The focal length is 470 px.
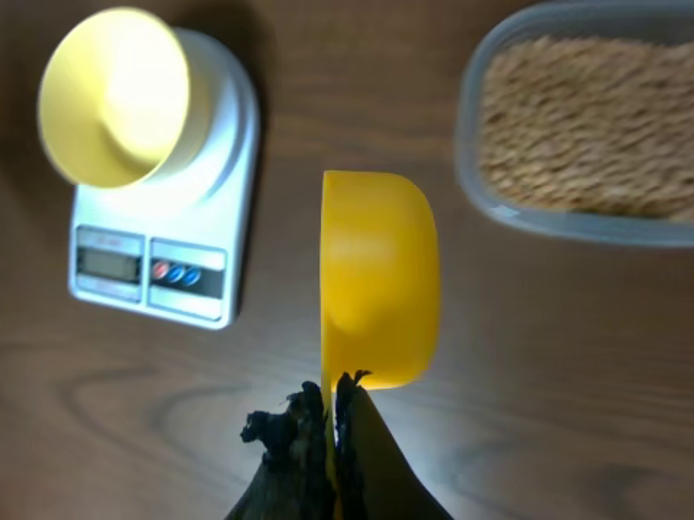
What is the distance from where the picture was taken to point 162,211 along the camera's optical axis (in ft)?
1.146

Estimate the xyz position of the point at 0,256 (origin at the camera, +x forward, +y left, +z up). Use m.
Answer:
(0.418, 0.326, 0.003)

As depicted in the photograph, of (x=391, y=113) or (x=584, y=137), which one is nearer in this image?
(x=584, y=137)

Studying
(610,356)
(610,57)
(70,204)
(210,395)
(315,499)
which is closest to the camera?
(315,499)

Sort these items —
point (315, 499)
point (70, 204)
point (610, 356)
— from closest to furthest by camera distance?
point (315, 499), point (610, 356), point (70, 204)

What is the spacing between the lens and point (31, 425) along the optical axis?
16.18 inches

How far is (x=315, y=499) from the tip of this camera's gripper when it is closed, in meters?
0.033

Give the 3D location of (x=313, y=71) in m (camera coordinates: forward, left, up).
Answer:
(0.350, 0.026, 0.142)

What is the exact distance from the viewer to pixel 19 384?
16.29 inches

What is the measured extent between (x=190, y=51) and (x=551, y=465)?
36.9cm

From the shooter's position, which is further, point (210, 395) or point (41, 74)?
point (41, 74)

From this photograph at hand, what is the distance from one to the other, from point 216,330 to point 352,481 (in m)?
0.323

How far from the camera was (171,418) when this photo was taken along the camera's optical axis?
37.8 centimetres

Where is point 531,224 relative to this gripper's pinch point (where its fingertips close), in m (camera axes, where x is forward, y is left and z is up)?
(0.156, -0.102, 0.053)

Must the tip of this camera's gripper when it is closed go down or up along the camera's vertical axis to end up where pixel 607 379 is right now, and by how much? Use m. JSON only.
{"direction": "down", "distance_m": 0.041}

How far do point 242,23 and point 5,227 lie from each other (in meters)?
0.289

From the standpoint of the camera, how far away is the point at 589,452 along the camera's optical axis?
31.0 cm

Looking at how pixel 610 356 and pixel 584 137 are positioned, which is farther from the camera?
pixel 610 356

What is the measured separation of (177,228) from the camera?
351 millimetres

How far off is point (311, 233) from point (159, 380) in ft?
0.587

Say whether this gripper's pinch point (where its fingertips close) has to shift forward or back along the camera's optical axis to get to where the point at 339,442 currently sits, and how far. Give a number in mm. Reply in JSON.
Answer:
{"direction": "back", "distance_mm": 21}

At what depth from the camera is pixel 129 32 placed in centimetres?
30.4

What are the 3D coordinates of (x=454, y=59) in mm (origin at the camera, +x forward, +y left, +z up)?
(328, -74, 139)

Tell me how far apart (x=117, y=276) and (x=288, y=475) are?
1.157ft

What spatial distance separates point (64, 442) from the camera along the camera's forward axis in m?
0.403

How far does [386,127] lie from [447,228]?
0.084 m

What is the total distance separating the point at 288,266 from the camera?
1.164 ft
